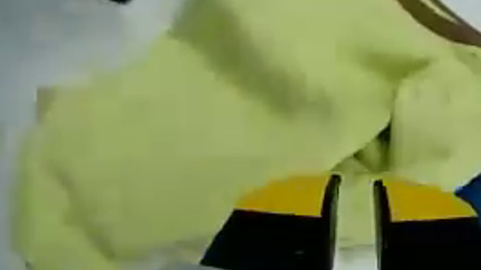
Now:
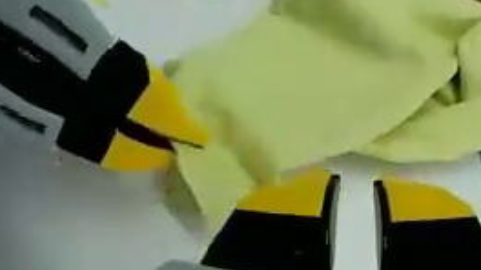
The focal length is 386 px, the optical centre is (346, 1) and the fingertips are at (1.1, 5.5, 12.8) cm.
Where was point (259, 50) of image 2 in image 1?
[149, 81]
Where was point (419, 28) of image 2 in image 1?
[353, 65]
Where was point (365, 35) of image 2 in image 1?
[281, 70]
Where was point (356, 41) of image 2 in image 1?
[268, 77]
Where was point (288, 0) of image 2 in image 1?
[191, 21]
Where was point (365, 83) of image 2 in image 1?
[270, 133]
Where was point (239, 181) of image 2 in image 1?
[97, 263]
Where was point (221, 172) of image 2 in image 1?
[76, 252]
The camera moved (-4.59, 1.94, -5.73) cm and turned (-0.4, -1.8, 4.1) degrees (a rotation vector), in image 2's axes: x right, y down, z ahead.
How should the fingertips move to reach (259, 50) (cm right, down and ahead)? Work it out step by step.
Match in image 1: (149, 81)
Lens distortion: too large to triangulate
Estimated depth ≈ 25.5 cm
Right of the camera ≈ -5.9 cm
Down from the camera ≈ 3.3 cm
From the fingertips = (right, down, depth) - fingertips = (-5.9, 3.3, 25.5) - (1.1, 5.5, 12.8) = (-7.0, -2.2, 12.7) cm
Would closing now pinch that exact spot? no
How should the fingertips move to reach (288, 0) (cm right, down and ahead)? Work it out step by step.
Match in image 1: (191, 21)
Lens distortion: too large to triangulate
Estimated depth ≈ 29.0 cm
Right of the camera = (x - centre x) · depth / focal length = (288 - 346) · 29.0 / 386 = -4.4 cm
Down from the camera = (y - centre y) · depth / focal length = (0 - 1) · 29.0 / 386 = -0.1 cm
From the fingertips = (right, down, depth) - fingertips = (-4.4, -0.1, 29.0) - (1.1, 5.5, 12.8) = (-5.5, -5.6, 16.2) cm
Would closing now pinch that exact spot? no
